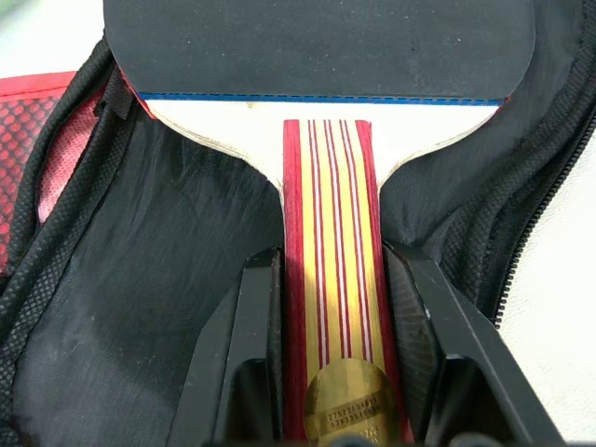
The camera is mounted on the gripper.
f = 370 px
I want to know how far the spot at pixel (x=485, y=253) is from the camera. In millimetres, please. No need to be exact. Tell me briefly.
Its depth is about 111 millimetres.
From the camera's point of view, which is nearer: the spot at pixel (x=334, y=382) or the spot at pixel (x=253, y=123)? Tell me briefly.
It looks like the spot at pixel (x=334, y=382) is nearer.
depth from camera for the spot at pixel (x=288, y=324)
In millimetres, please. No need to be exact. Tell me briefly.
It's 81 millimetres away.
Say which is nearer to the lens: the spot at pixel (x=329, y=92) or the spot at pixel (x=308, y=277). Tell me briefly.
The spot at pixel (x=308, y=277), I think.
